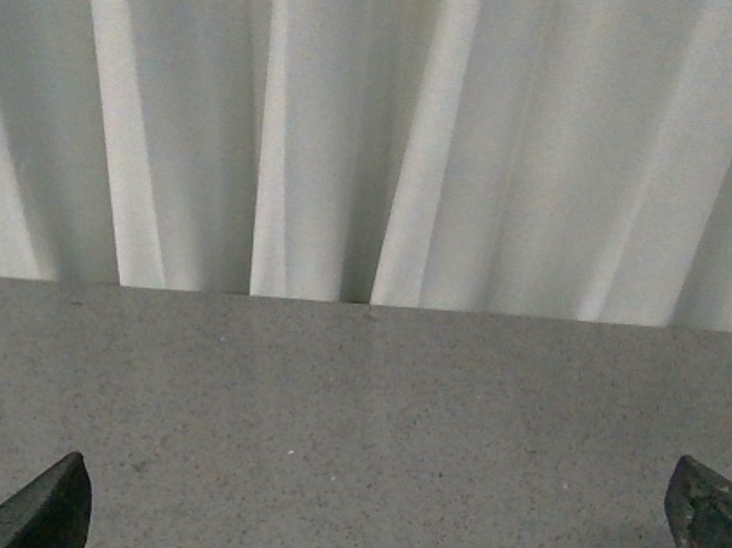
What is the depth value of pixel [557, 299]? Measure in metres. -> 0.677m
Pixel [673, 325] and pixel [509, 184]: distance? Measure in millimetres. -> 222mm
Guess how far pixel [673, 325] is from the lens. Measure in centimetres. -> 68.6cm
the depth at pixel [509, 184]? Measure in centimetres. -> 62.3cm
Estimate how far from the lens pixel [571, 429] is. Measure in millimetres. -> 527mm
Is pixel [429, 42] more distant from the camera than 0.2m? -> yes
